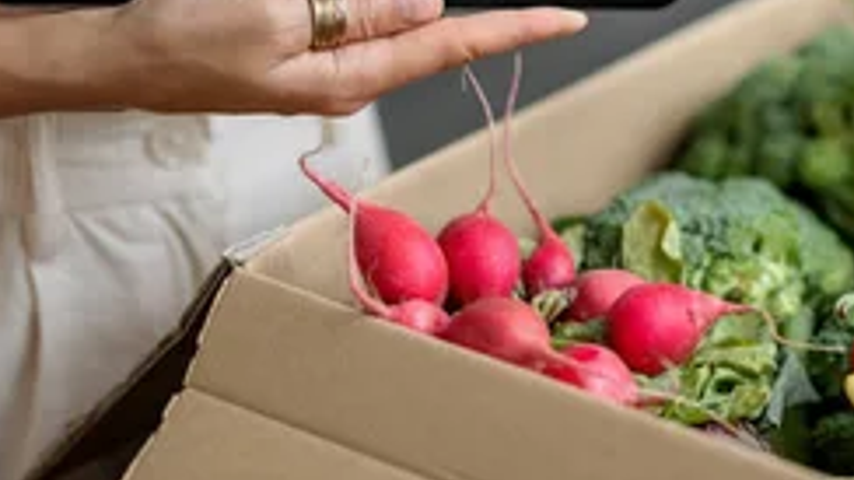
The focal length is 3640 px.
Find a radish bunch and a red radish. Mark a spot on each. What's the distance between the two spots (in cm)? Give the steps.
Radish bunch: pixel (519, 289), depth ≈ 128.6 cm
Red radish: pixel (551, 243), depth ≈ 129.9 cm
Offset across the image ≈ 1.9 cm
Depth offset = 129.9 - 128.6 = 1.3 cm
Straight-line distance = √(offset across the image² + depth offset²) = √(1.9² + 1.3²) = 2.3 cm
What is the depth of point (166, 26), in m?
1.194
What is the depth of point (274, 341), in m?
1.178
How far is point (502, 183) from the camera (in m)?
1.364
